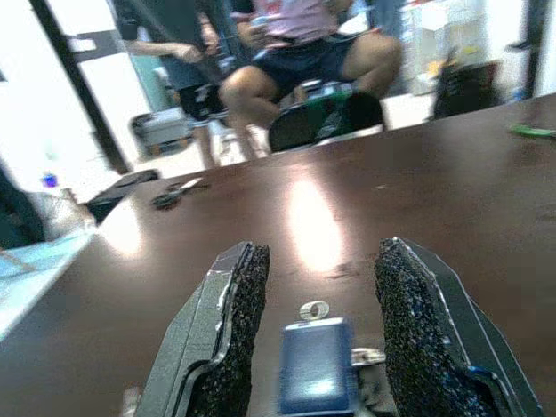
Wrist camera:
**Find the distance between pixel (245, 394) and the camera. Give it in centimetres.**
7.7

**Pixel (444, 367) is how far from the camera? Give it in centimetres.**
6.6

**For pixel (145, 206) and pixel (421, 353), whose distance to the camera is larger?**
pixel (145, 206)

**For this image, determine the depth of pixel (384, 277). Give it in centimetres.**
10.2

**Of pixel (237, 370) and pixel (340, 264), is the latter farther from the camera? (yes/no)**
Yes

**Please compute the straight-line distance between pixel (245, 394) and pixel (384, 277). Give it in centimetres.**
4.9

